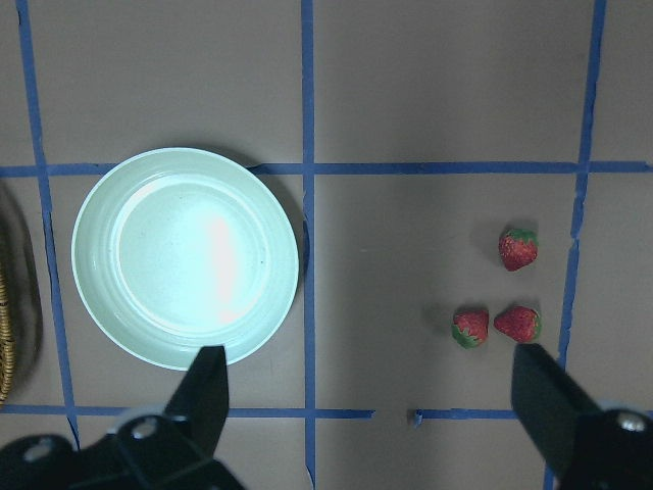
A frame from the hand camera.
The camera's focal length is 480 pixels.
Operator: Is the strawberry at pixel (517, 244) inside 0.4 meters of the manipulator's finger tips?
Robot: yes
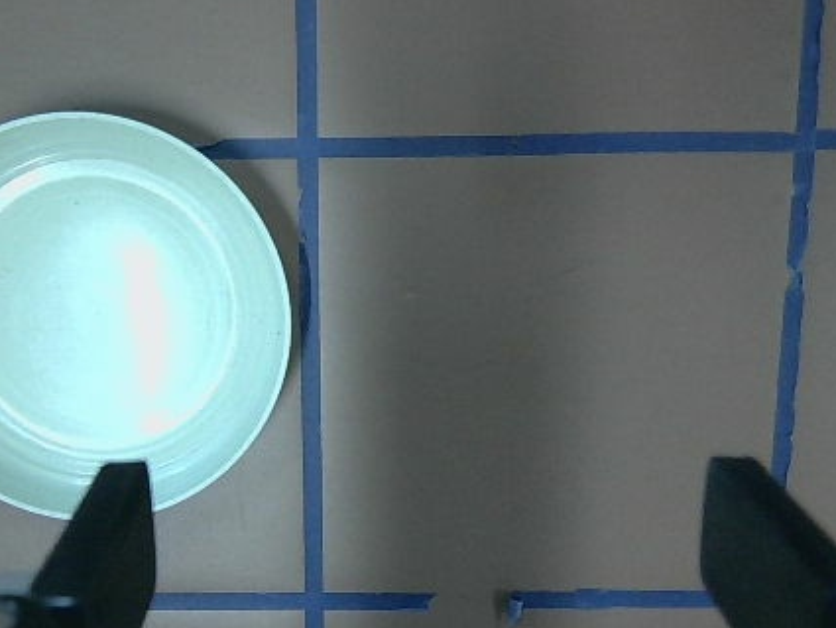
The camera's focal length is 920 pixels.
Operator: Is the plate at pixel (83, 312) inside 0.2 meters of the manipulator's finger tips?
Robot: no
